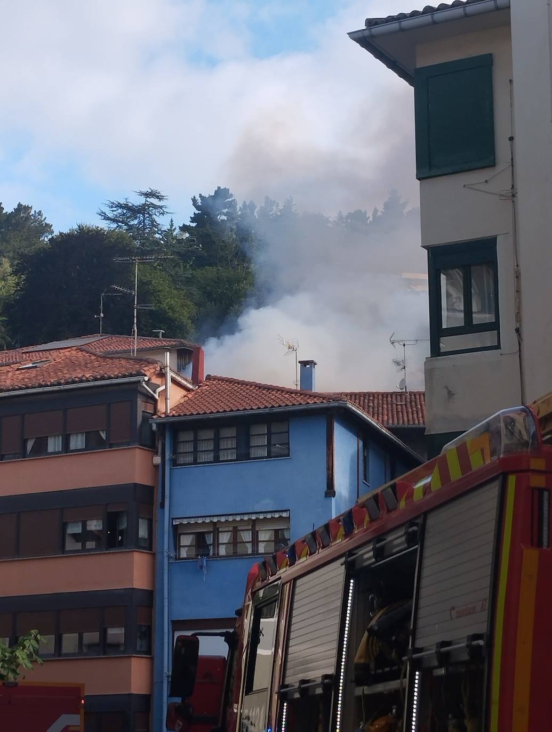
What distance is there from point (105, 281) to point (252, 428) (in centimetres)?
4000

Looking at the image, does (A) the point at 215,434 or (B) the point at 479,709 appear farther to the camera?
(A) the point at 215,434

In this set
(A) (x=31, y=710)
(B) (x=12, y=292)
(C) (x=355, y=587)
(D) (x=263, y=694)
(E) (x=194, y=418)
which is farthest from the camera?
(B) (x=12, y=292)

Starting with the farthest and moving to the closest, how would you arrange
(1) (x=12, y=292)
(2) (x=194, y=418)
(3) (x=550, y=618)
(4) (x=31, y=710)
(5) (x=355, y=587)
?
(1) (x=12, y=292)
(2) (x=194, y=418)
(4) (x=31, y=710)
(5) (x=355, y=587)
(3) (x=550, y=618)

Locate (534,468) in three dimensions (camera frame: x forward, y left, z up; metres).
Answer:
(4.47, -0.96, -0.38)

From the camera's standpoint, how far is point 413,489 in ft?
18.2

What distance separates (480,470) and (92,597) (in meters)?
30.7

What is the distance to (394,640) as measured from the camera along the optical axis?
566 cm

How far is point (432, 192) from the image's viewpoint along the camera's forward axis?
17125 mm

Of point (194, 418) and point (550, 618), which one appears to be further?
point (194, 418)

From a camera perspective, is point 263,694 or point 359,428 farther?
point 359,428

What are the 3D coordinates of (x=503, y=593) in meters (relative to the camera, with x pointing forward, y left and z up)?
(4.34, -0.82, -0.82)

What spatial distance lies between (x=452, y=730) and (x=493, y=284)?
12246 millimetres

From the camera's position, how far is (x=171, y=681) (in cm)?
908

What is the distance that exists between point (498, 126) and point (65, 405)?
2241cm

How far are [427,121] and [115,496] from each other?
796 inches

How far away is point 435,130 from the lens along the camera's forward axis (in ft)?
56.7

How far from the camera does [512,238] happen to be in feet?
53.4

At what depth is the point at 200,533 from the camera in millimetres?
34969

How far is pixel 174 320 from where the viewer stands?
74562 millimetres

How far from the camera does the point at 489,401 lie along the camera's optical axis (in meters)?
15.8

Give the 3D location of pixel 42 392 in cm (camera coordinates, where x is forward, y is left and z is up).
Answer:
(3675, 712, -82)

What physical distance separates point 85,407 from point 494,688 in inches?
1292
